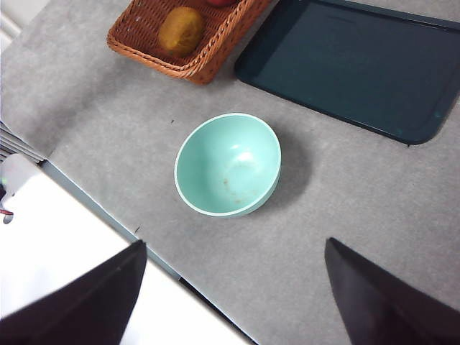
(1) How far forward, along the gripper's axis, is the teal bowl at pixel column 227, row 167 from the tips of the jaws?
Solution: 272 mm
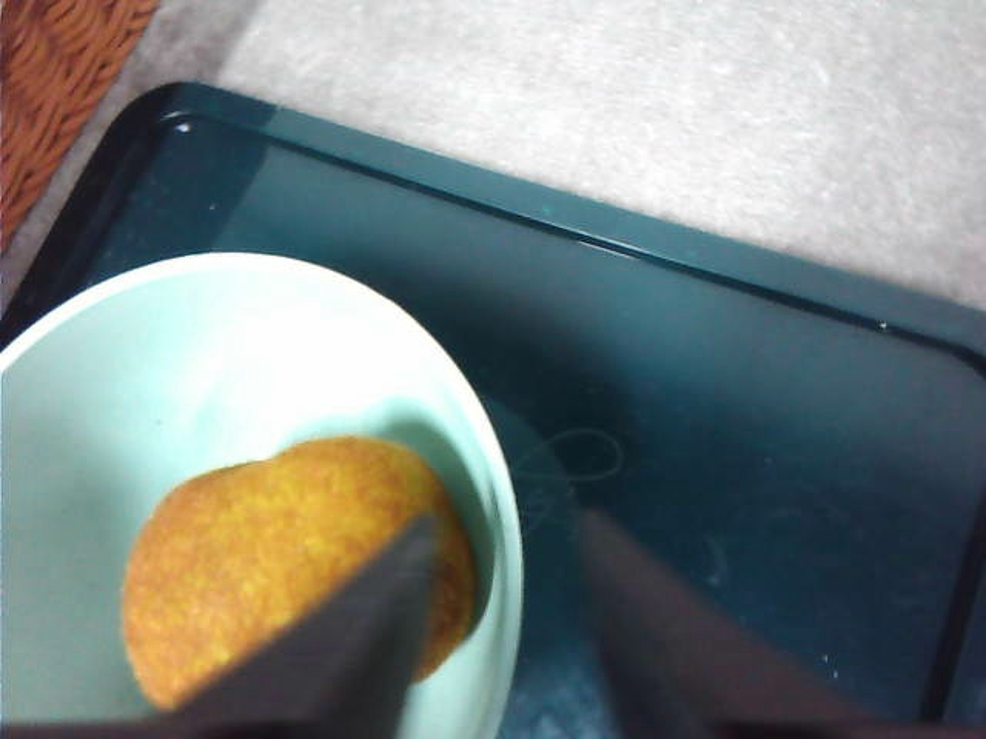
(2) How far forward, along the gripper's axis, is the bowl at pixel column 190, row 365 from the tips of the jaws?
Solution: 42 mm
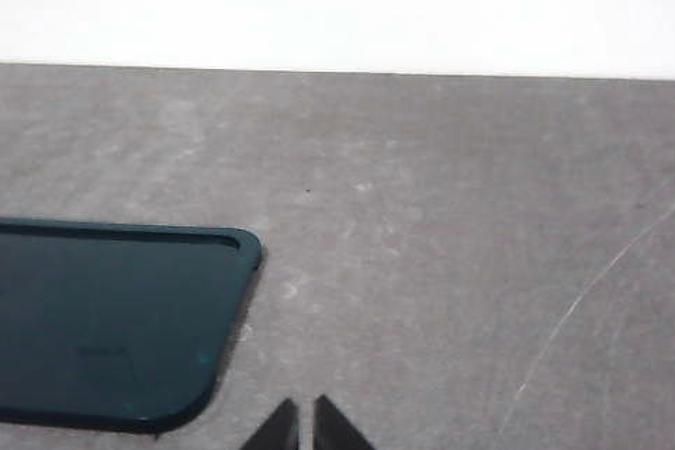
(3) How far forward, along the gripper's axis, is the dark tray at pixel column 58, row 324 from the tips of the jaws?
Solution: 195 mm
